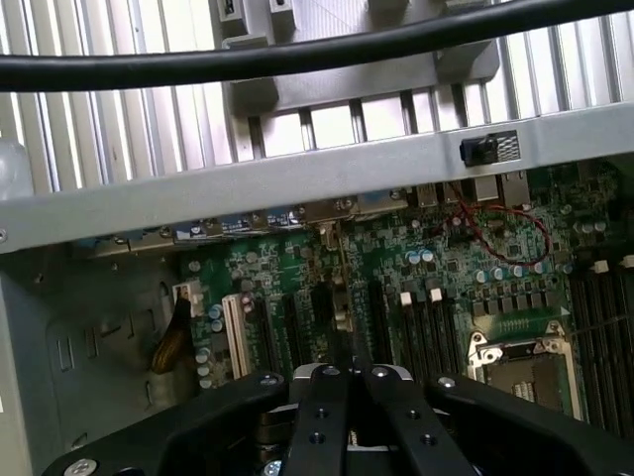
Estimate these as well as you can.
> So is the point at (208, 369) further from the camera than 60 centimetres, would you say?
no
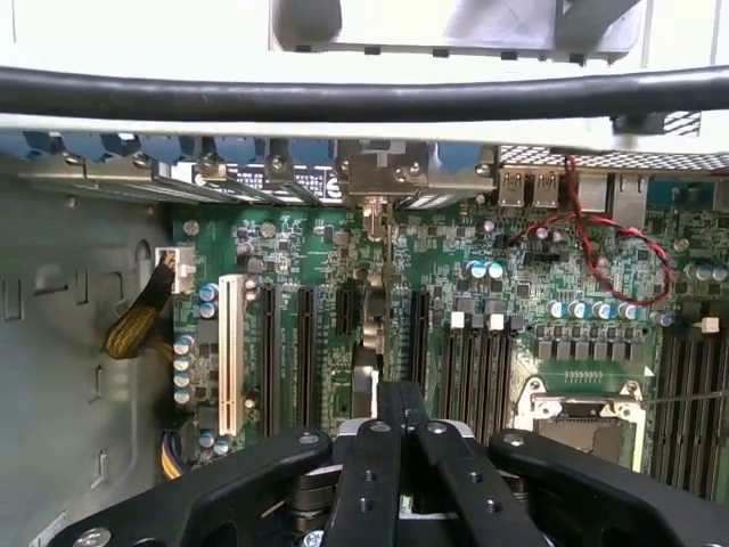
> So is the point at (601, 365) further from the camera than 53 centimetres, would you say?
no
